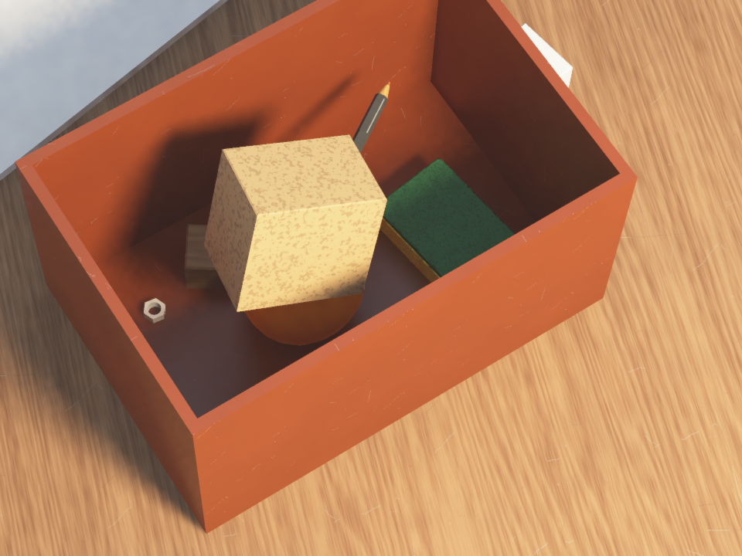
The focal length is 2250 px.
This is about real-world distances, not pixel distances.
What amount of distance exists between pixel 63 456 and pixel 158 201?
173 millimetres

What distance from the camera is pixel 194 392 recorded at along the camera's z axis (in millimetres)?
1420

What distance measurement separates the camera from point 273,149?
1309 millimetres

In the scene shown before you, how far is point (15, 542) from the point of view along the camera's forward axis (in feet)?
4.523

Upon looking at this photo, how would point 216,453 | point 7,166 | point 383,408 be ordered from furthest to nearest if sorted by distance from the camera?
point 7,166
point 383,408
point 216,453

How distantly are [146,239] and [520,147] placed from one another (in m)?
0.251

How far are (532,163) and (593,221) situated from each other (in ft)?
0.374

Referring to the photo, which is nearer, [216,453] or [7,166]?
[216,453]

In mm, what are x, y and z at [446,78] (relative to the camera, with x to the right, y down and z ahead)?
(50, -132, 1487)

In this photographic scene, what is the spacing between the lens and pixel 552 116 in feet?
4.438

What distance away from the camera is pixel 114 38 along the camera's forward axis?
1522mm

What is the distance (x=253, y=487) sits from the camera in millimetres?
1362

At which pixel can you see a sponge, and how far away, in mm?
[440, 222], 1444 mm

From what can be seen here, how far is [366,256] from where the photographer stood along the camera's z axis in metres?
1.325

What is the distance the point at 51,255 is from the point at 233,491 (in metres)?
0.181

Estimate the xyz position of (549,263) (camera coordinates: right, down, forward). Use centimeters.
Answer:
(10.7, -0.9, 134.0)

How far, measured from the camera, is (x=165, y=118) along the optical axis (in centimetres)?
134.5
